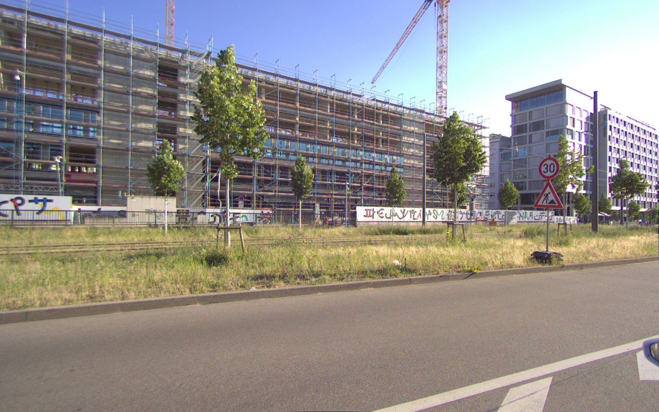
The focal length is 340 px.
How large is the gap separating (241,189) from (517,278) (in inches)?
1574

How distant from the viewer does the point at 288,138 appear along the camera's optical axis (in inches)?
2001

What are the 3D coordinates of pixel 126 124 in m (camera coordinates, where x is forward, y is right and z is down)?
(38.46, -23.43, -9.16)

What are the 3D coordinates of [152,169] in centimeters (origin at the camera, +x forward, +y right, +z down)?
(2176, -1157, -244)

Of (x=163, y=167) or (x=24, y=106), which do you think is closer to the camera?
(x=163, y=167)

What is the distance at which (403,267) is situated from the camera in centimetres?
765

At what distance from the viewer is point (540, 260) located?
9.06 metres

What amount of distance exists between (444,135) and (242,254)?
32.1ft

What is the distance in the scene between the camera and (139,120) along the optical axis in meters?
39.2

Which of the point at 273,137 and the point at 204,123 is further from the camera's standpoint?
the point at 273,137

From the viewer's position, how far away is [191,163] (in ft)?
139

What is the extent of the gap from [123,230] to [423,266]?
19480 mm

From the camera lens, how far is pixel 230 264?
7.69 meters

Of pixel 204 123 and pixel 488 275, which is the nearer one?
pixel 488 275

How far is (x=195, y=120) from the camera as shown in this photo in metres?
9.26

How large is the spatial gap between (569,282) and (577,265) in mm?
2751

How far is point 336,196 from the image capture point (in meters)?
53.9

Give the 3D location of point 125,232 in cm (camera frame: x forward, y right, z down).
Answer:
(2050, -1251, 141)

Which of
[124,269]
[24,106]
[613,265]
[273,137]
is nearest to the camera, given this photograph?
[124,269]

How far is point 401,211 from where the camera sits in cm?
5232

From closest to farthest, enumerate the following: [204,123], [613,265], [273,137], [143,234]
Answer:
[204,123], [613,265], [143,234], [273,137]

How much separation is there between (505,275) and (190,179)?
40997 millimetres

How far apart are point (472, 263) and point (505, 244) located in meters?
5.63
